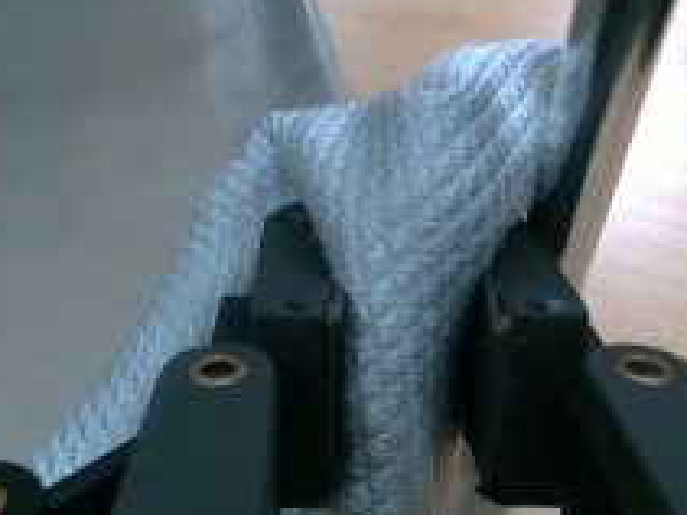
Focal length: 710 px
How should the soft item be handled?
Grip it firmly but gently, and lift slowly so it doesn't slip or snag.
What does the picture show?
A dark two-fingered gripper is around a pale, textured piece of fabric, with a grey surface and light wood-toned areas behind it.
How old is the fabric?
Can't tell from the photo.
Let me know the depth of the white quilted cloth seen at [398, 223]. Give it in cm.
8.5
